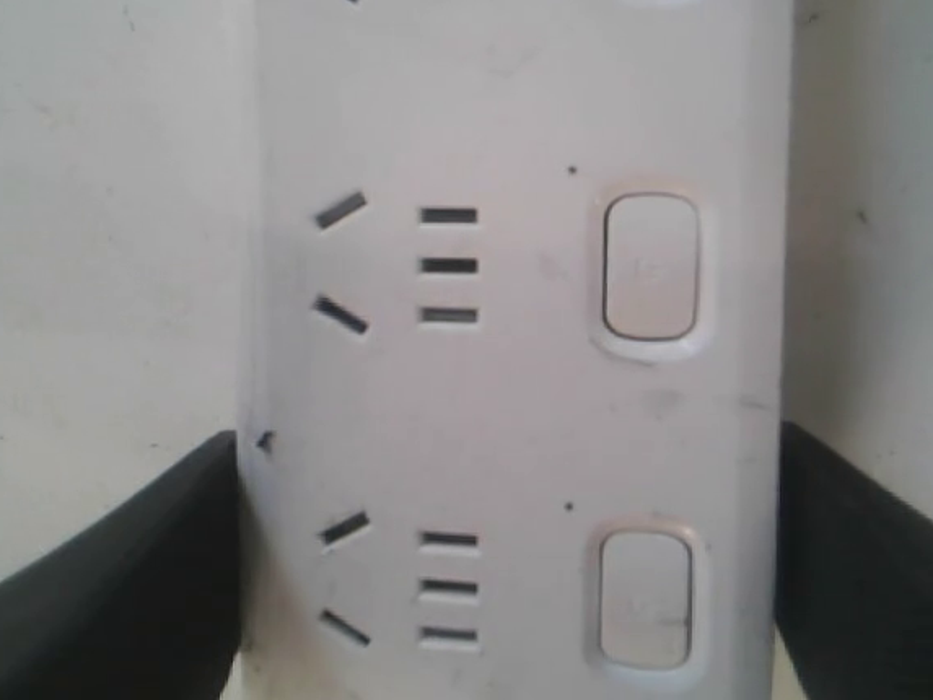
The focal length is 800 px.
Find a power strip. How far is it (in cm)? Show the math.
Location: (510, 448)
Edges: (261, 302), (781, 315)
Size in pixels = sqrt((781 - 261)^2 + (315 - 302)^2) = 520 px
Physical size: about 6.3 cm
Depth = focal length * physical size / size in pixels = 800 * 6.3 / 520 = 9.7 cm
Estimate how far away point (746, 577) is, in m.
0.10
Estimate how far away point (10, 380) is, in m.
0.15
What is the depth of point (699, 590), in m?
0.10
